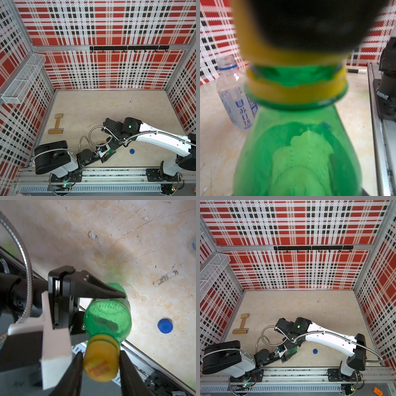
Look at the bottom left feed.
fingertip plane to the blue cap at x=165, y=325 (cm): 15.0
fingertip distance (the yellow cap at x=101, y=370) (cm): 1.4
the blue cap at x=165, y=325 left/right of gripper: right
